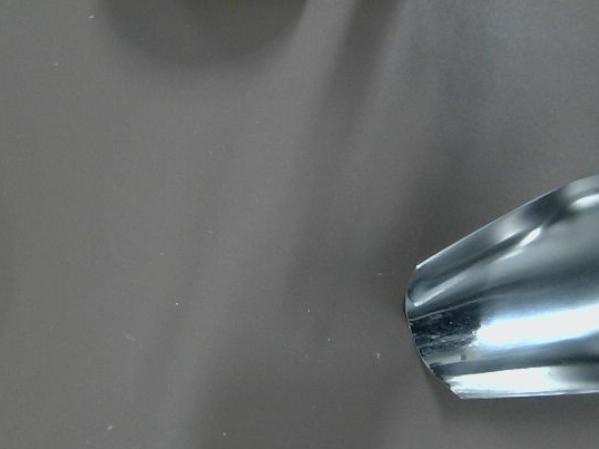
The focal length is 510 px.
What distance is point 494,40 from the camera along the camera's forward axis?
293mm

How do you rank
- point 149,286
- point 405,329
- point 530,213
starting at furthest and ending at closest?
point 149,286
point 405,329
point 530,213

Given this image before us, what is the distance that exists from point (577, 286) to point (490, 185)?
0.228ft

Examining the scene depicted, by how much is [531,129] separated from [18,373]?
324 mm

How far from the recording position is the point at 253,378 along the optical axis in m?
0.28

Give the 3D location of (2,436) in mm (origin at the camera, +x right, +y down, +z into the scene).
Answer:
(-171, 122, 299)

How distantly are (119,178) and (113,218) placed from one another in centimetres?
2.4

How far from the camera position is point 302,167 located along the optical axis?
0.977ft

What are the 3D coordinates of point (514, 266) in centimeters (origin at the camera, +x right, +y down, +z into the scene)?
(10.8, 2.1, 25.3)

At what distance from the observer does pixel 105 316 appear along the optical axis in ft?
0.99

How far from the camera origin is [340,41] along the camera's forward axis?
1.006 ft

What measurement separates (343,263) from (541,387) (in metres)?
0.12

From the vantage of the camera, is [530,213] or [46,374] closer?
[530,213]

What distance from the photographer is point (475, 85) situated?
291 millimetres

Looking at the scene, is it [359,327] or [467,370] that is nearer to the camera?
[467,370]

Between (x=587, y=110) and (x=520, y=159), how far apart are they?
4.5 centimetres

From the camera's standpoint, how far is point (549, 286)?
0.25m

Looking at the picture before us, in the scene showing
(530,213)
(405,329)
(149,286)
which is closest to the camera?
(530,213)

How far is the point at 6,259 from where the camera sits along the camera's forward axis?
316 millimetres

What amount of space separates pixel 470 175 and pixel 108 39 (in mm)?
236

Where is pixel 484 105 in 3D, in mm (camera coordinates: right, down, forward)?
(104, -67, 288)

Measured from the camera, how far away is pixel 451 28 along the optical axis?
29.8 cm
